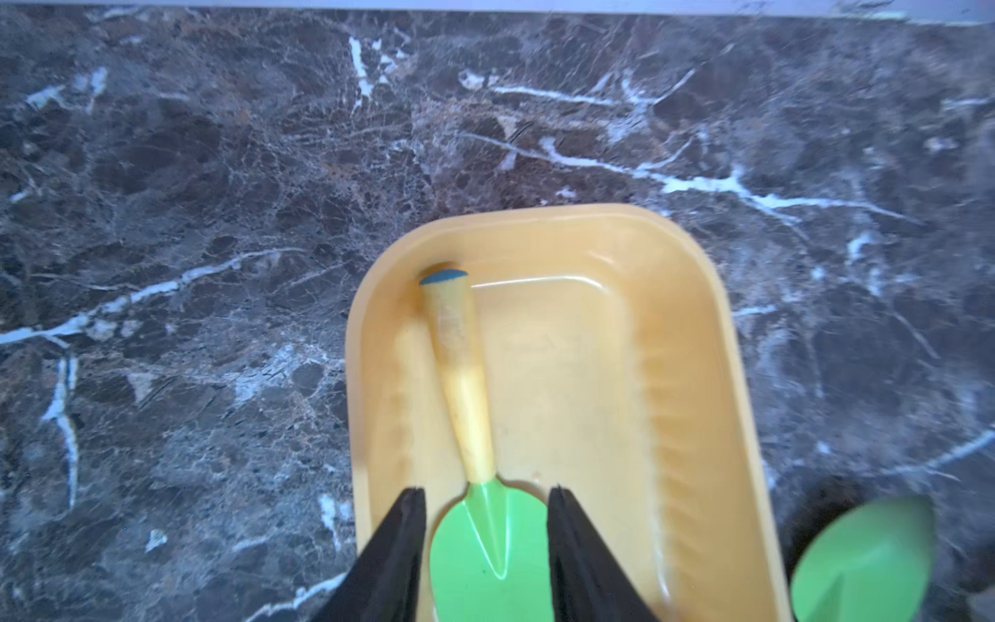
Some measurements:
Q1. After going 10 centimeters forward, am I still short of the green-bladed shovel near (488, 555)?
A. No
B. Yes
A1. A.

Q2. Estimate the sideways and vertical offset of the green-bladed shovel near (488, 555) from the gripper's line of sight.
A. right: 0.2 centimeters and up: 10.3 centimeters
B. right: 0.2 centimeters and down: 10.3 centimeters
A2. B.

